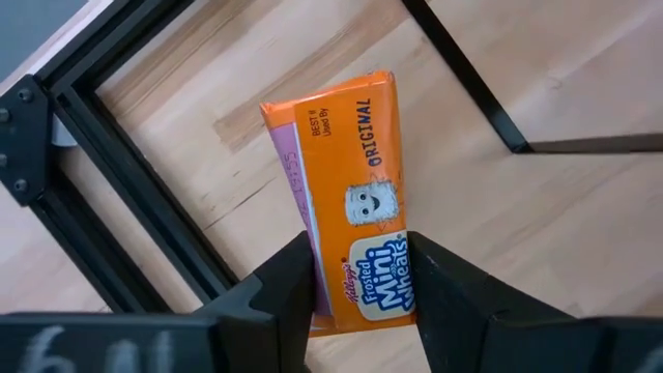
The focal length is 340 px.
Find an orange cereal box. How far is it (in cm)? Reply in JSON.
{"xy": [335, 130], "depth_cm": 8.6}
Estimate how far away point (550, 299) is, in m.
0.219
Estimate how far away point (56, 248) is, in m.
0.238
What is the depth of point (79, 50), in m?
0.218
